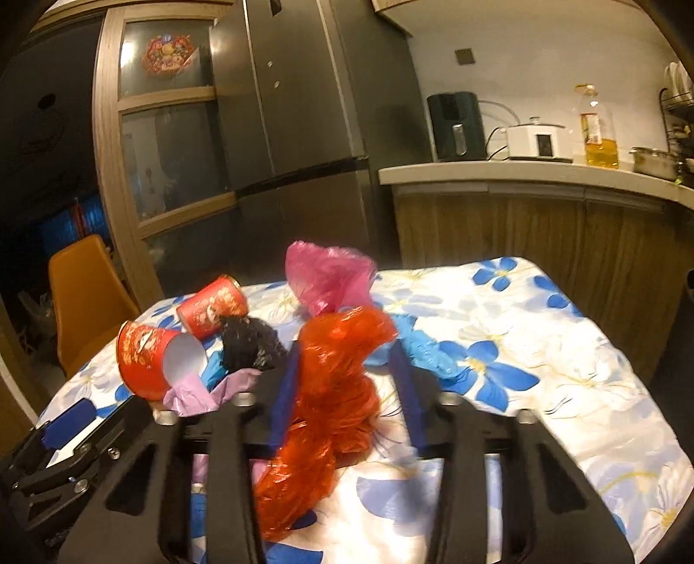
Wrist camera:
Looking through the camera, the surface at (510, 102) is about 82.0 centimetres away.
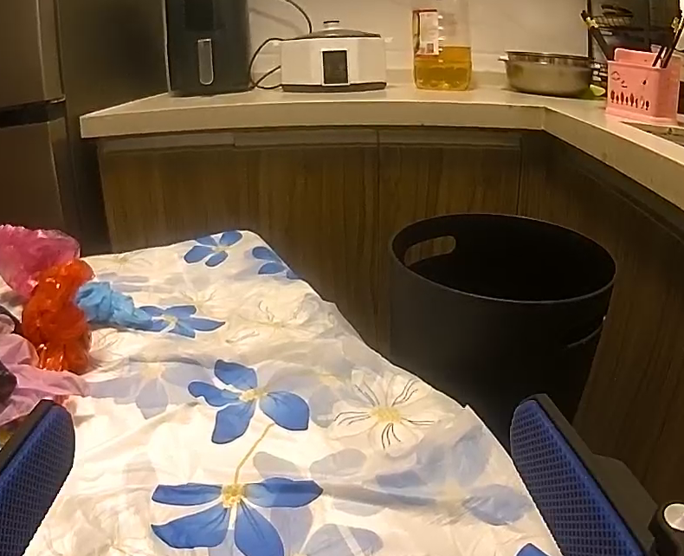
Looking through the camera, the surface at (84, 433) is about 35.4 centimetres away.
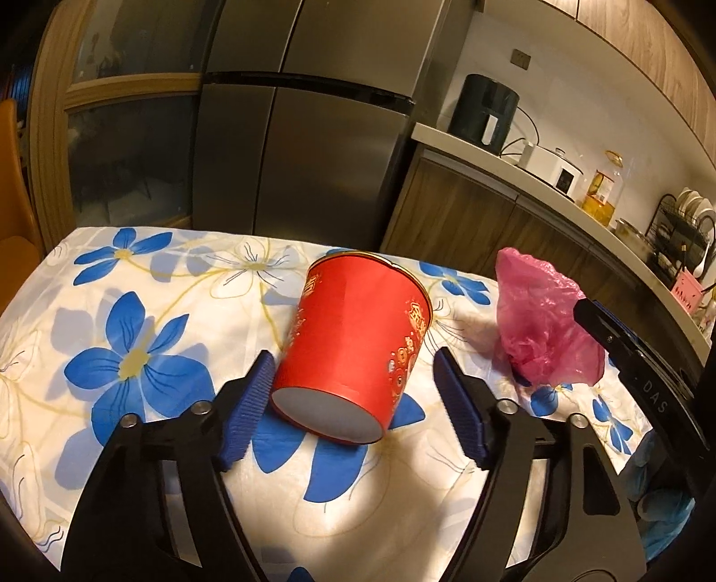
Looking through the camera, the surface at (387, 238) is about 84.1 centimetres away.
